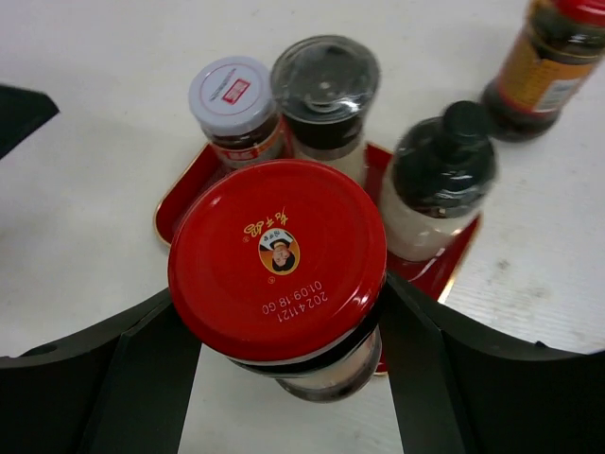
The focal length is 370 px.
the red tray at (180, 203) camera range: 331 millimeters
the black cap at (440, 176) camera range: 199 millimeters
line length the red-capped jar at (279, 255) to the red tray at (180, 203): 247 millimeters
